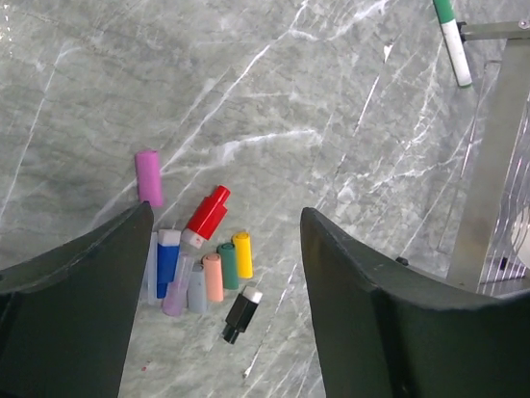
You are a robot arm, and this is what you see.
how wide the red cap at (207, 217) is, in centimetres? Just about 1.7cm.
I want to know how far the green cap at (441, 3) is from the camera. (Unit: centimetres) Somewhere near 36.3cm.
